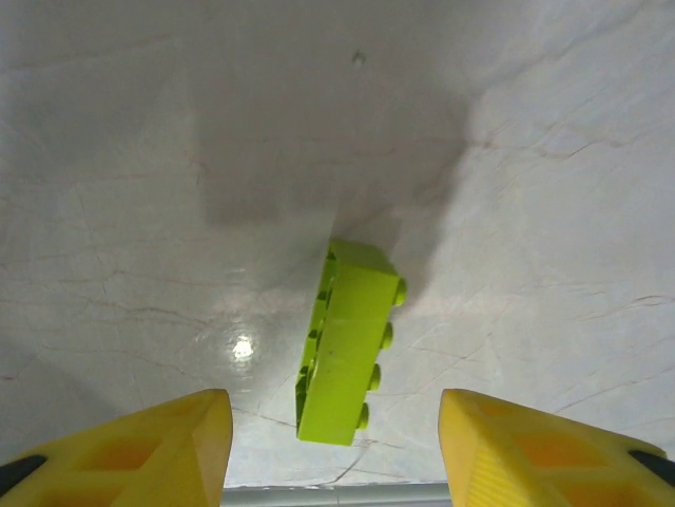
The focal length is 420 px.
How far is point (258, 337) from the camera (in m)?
0.158
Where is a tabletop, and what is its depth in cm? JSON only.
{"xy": [158, 160], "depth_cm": 13.8}
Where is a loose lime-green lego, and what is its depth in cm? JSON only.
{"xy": [342, 349], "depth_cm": 12.8}
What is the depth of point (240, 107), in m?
0.136
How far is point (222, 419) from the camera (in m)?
0.086
